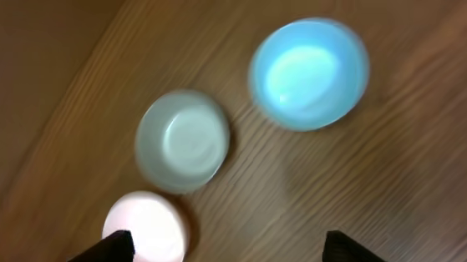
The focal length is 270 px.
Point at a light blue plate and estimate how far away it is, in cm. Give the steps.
Location: (308, 74)
Edge pixels: (267, 115), (351, 31)
Size in pixels = √((351 − 267)² + (115 − 31)²) = 119 px
Physical size ≈ 13.9 cm
Distance = focal length × physical size ÷ size in pixels = 270 × 13.9 ÷ 119 = 31.5 cm
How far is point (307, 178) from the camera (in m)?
0.334
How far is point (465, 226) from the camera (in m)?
0.290
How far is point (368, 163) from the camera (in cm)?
31.5
